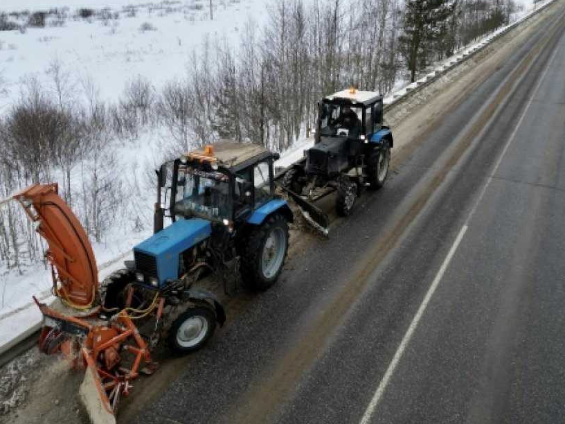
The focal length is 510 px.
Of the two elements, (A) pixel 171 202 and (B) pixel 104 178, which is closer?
(A) pixel 171 202

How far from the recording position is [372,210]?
12006mm

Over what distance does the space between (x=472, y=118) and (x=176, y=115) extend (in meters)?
12.5

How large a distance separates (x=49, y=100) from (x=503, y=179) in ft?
58.3

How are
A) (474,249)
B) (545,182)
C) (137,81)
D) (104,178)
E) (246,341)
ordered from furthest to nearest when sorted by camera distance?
(137,81)
(104,178)
(545,182)
(474,249)
(246,341)

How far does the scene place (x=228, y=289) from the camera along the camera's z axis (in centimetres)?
874

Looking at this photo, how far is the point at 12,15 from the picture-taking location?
163 feet

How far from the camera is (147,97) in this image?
86.8ft

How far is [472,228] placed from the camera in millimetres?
11064

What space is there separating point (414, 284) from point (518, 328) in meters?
1.75

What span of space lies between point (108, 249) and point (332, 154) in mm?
5230

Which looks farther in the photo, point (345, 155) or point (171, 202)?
point (345, 155)

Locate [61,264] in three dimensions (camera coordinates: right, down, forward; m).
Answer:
(-2.87, 0.68, 6.59)

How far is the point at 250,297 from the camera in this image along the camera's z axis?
337 inches

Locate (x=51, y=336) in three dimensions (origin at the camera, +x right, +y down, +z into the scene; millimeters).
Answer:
(-2954, 1586, 6534)

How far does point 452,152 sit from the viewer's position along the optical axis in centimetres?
1597

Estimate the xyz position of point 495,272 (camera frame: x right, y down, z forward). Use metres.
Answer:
(3.85, 1.09, 9.45)

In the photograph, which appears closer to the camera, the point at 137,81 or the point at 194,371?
the point at 194,371

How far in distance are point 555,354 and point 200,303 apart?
5.03 m

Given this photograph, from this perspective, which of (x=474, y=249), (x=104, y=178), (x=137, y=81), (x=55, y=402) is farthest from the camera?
(x=137, y=81)

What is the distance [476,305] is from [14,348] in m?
6.96

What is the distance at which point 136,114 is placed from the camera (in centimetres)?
2435

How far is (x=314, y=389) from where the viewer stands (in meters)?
6.67
